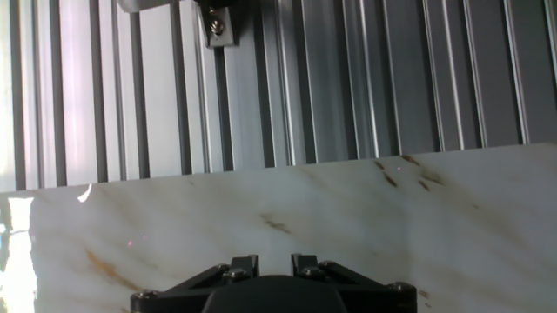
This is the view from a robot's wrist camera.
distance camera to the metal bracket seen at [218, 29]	37.6 cm
